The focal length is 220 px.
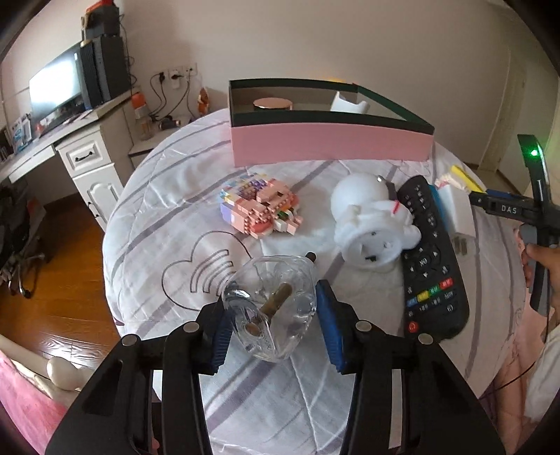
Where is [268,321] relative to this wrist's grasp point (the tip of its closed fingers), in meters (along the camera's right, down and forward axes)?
(-0.002, 0.008, -0.037)

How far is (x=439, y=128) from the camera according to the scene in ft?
4.901

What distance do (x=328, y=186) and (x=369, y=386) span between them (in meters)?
0.176

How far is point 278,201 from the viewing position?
15.1 centimetres

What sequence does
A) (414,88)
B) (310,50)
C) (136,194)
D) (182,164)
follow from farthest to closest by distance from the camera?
(414,88)
(310,50)
(182,164)
(136,194)

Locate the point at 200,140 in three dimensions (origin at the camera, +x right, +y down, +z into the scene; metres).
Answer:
(-0.099, -0.120, 0.260)

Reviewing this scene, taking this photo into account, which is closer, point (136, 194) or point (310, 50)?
point (136, 194)

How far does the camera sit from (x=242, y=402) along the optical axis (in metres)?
0.081

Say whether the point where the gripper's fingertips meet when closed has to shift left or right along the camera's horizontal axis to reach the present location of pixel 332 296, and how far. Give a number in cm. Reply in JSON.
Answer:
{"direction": "right", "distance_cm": 2.7}

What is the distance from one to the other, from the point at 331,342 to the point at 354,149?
219mm

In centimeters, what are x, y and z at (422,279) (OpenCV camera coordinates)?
(9.1, 3.1, 10.8)

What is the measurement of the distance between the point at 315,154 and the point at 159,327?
0.216 meters

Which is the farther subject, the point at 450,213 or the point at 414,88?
the point at 414,88

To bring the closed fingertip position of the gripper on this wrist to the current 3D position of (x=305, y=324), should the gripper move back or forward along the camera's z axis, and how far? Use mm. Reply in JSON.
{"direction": "back", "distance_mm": 32}

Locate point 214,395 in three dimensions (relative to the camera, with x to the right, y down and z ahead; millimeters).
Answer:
(-31, 85, 83)

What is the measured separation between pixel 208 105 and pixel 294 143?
111.6 centimetres

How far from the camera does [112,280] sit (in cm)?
12.6

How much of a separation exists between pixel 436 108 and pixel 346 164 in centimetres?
206.6

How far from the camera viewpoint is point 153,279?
0.408ft

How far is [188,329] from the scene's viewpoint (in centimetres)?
7.2

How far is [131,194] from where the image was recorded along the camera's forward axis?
185mm

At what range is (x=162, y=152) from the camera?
24.5 cm

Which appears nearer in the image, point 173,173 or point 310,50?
point 173,173

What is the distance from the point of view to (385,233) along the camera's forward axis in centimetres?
10.9

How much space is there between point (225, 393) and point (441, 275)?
0.134 metres

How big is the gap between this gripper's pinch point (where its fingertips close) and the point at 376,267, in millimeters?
71

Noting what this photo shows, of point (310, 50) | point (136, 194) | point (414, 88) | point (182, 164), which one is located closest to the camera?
point (136, 194)
